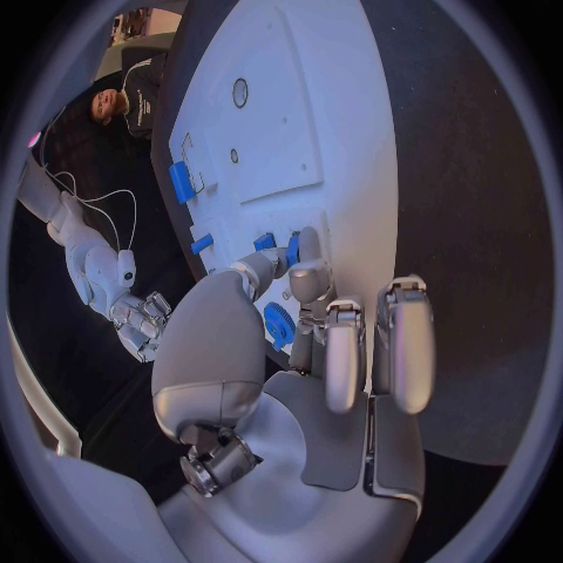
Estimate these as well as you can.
1. What's the straight distance from the spot at pixel x=183, y=244 over to the spot at pixel x=232, y=170? Answer in meters. Digits only.
0.476
2. The spot at pixel x=156, y=191 or the spot at pixel x=222, y=253: which one is farther away from the camera?
spot at pixel x=156, y=191
3. The spot at pixel x=183, y=244 — depth? Answer in meters. Digits only.
0.514
4. So how far is the spot at pixel x=222, y=253 from the spot at pixel x=184, y=241? Answer in meters. Digits only.
0.325
5. Could you estimate how far the spot at pixel x=408, y=269 is from the camera? Answer in meters. Digits only.
0.097
6. Which has the larger distance to the camera, the spot at pixel x=184, y=241 or the spot at pixel x=232, y=170?
spot at pixel x=184, y=241
7. Find the depth of the spot at pixel x=177, y=287. Answer in meters. Digits only.
0.889
